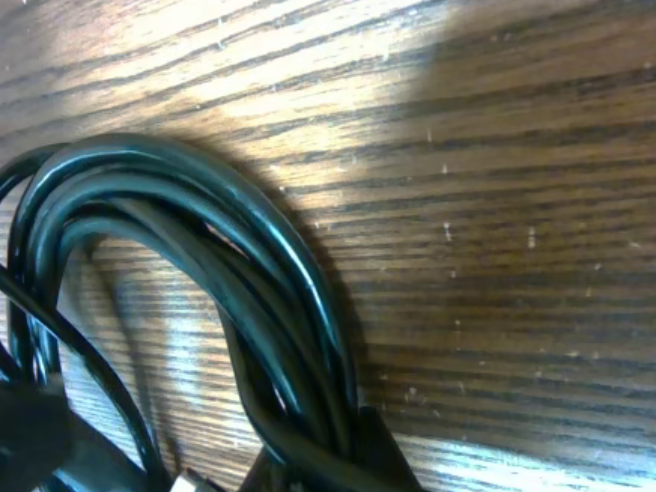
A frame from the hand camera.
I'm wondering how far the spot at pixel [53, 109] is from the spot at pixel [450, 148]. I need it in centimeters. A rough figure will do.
10
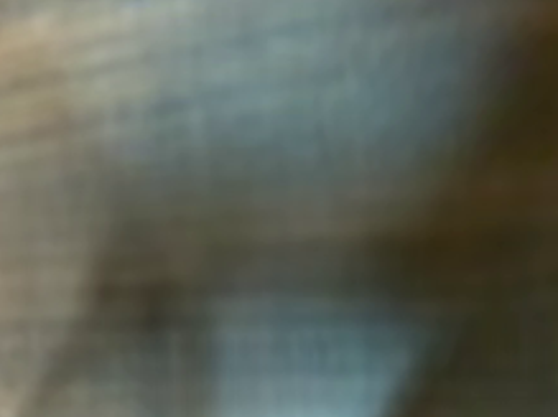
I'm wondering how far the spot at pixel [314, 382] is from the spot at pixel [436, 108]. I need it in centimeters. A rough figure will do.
3
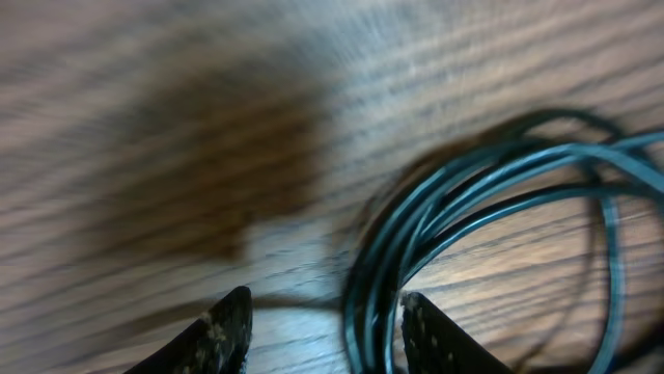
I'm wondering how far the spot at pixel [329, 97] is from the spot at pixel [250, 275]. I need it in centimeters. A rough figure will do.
6
